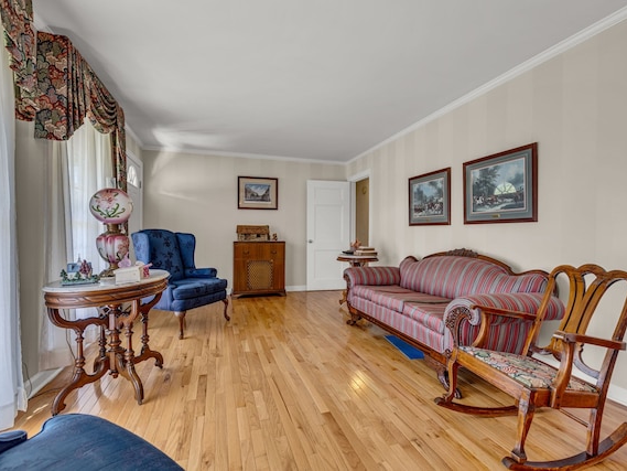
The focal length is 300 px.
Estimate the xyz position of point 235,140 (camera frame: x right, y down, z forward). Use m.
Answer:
(-1.18, -1.44, 4.66)

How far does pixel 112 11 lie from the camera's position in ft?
6.56

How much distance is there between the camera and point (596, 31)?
6.73ft

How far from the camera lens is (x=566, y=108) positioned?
226 centimetres

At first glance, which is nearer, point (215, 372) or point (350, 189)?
point (215, 372)

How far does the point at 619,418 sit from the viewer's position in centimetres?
177

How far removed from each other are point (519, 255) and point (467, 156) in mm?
1136

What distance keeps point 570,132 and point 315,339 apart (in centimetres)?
276

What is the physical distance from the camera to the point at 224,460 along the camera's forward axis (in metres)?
1.44

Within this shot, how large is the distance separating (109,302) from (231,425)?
975 mm

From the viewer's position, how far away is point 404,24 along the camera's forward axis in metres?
2.06

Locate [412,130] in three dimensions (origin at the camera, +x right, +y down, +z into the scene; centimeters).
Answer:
(131, -138, 398)

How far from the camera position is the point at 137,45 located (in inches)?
92.5

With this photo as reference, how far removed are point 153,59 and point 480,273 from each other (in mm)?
3341

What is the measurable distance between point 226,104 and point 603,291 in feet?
11.5

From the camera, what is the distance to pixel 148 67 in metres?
2.67

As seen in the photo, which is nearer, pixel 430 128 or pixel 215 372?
pixel 215 372

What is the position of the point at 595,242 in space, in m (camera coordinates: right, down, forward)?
(1.97, 0.05, 2.08)

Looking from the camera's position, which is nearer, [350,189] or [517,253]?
[517,253]

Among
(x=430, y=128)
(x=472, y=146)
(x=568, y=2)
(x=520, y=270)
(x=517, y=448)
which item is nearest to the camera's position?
(x=517, y=448)

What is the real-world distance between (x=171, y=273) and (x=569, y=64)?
13.7 ft

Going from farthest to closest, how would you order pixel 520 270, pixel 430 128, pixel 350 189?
pixel 350 189 > pixel 430 128 > pixel 520 270

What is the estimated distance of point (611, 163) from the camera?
2.01 metres
